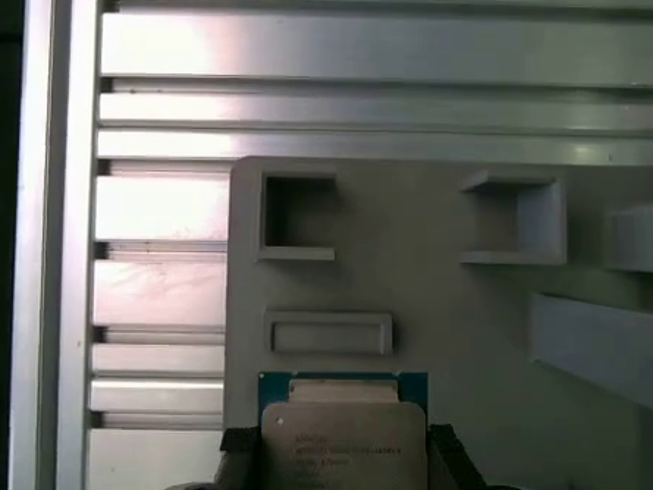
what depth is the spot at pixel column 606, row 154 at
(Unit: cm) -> Roughly 28.5 centimetres from the viewpoint.
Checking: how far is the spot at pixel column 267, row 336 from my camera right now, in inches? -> Depth: 10.1 inches.
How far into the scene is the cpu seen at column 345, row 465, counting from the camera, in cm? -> Roughly 15.1 centimetres from the viewpoint.
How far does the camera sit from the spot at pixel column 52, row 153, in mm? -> I'd say 272 millimetres.
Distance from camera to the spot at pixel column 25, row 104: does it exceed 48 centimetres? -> No.
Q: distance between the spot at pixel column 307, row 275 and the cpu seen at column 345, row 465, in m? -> It's about 0.128 metres.
